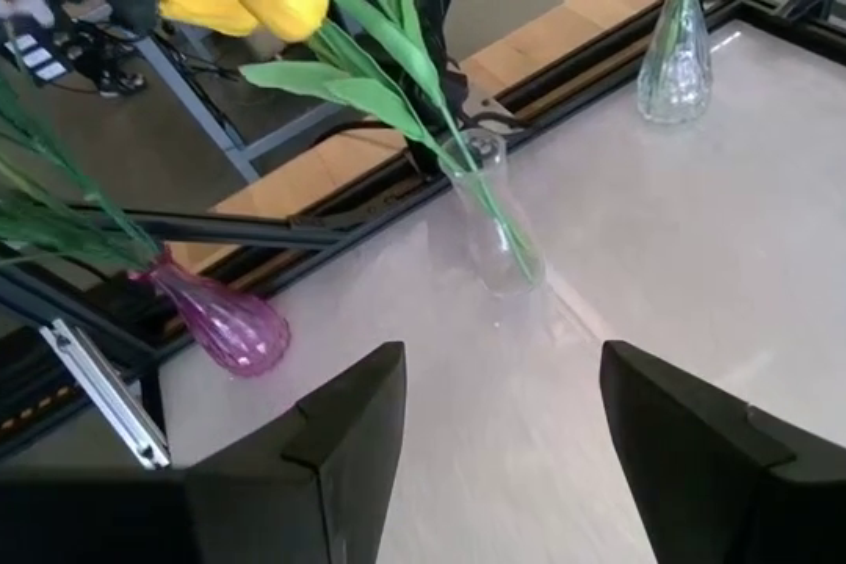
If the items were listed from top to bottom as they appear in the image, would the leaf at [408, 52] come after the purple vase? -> No
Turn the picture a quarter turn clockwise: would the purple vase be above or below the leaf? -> Above
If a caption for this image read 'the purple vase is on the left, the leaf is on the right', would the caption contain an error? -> No
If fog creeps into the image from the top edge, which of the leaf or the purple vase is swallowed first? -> The leaf
